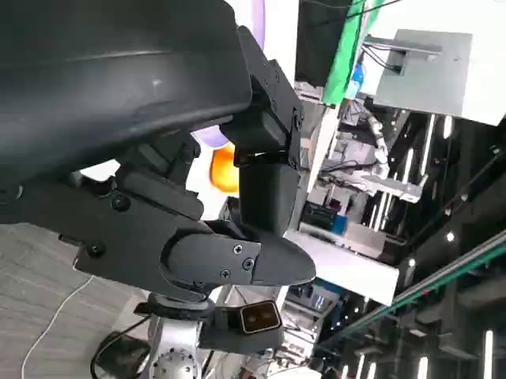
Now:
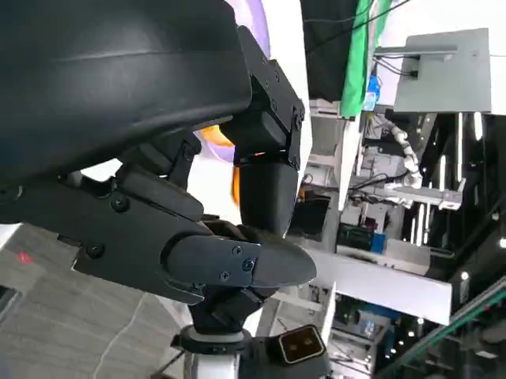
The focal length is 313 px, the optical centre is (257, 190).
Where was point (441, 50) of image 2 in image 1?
[426, 50]
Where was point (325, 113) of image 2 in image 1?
[307, 96]
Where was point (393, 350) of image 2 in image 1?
[338, 323]
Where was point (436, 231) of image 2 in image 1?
[394, 219]
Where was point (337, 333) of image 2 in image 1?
[289, 304]
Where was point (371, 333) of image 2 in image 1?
[320, 306]
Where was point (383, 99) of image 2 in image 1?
[364, 88]
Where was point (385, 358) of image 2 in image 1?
[330, 330]
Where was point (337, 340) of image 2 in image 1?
[289, 310]
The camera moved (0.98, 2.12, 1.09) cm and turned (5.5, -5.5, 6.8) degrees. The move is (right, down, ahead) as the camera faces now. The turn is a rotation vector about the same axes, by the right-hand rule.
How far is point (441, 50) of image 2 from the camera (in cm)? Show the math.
Same point in image 1: (426, 50)
Lens distortion: small
Without the rotation = (426, 50) rotated by (-5.5, 5.5, -6.8) degrees = (442, 57)
Parallax in y = 57 - 50 = 7 px, too small to triangulate
Depth ≈ 123.7 cm
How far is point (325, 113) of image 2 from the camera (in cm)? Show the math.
Same point in image 1: (307, 96)
Lens distortion: small
Without the rotation = (307, 96) rotated by (-5.5, 5.5, -6.8) degrees = (327, 120)
Parallax in y = 120 - 113 = 7 px, too small to triangulate
Depth ≈ 102.9 cm
